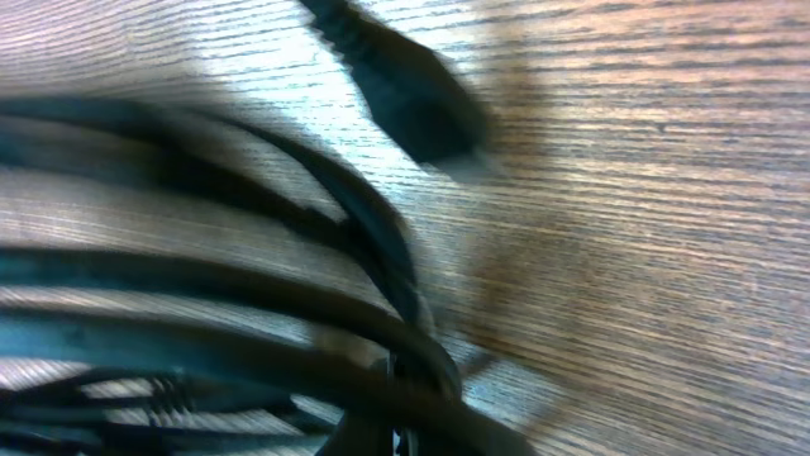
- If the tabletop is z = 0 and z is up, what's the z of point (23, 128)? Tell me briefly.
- It's 0.0 centimeters up.
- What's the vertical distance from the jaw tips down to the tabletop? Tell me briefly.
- The drop is 2.1 centimeters.
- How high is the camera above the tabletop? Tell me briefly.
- The camera is at 9.8 centimeters.
